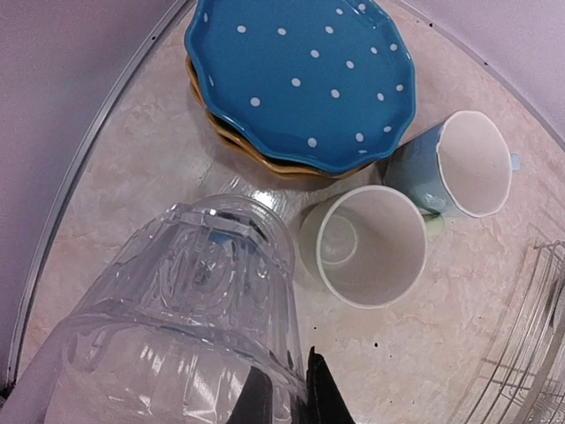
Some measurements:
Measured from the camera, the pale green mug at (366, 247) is 10.9 inches away.
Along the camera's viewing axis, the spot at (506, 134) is 13.3 inches out.
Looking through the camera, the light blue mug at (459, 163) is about 9.6 inches away.
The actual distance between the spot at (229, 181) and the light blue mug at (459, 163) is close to 8.2 inches.
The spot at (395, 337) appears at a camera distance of 11.9 inches.
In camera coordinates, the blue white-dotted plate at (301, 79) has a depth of 8.8 inches.
